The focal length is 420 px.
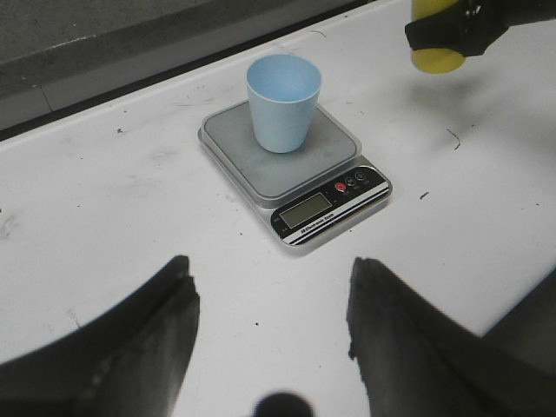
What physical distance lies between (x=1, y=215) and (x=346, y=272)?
1.184ft

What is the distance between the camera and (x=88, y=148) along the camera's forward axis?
0.511 meters

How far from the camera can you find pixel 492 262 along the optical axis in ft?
1.425

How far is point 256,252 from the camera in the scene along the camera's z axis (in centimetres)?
43.1

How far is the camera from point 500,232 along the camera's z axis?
459mm

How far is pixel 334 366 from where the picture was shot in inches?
14.38

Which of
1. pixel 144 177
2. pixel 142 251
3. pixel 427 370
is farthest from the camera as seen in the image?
pixel 144 177

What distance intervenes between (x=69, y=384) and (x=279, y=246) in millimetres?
376

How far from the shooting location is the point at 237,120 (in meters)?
0.496

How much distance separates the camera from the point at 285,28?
26.94 inches

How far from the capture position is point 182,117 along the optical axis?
21.74 inches

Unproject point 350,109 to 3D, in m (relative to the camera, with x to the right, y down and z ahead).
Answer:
(0.097, -0.107, 0.575)

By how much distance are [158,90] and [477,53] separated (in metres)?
0.394

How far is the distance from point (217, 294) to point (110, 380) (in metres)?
0.341

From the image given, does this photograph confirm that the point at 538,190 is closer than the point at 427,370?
No

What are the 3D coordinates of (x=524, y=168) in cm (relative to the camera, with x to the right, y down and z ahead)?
(29.7, -2.5, 52.0)

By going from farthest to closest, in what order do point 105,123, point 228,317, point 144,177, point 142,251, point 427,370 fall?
point 105,123
point 144,177
point 142,251
point 228,317
point 427,370

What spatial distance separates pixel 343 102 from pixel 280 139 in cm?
17.7

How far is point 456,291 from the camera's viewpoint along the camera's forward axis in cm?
41.3

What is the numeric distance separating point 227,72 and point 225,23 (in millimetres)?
66

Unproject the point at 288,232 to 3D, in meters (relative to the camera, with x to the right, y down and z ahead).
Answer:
(0.010, 0.043, 0.423)

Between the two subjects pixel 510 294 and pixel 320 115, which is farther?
pixel 320 115

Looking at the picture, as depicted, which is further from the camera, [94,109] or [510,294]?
[94,109]
